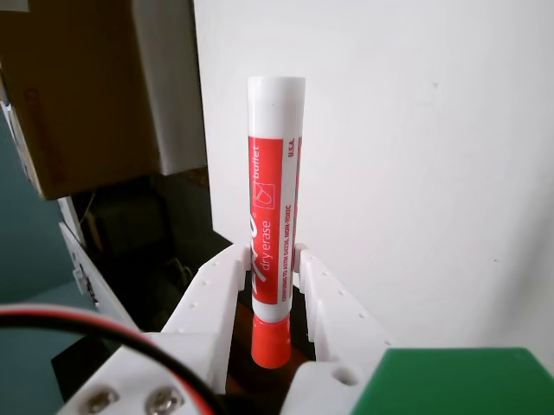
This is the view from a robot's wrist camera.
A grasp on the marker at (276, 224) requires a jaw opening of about 2.1 cm.
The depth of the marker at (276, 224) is 13.2 cm.
